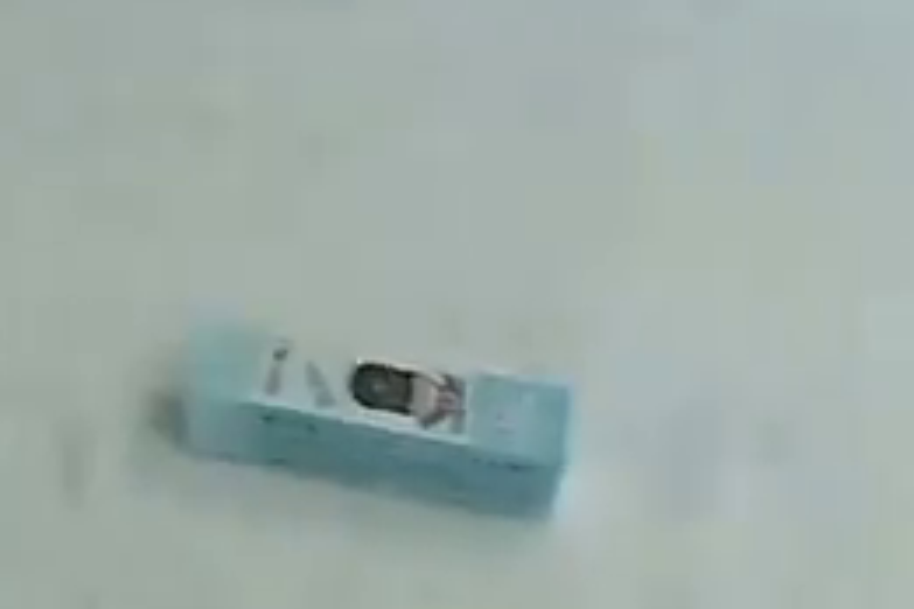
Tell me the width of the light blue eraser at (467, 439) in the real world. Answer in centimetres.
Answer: 2.1 cm or so.
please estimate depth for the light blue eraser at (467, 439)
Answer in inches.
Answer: Roughly 10.2 in.
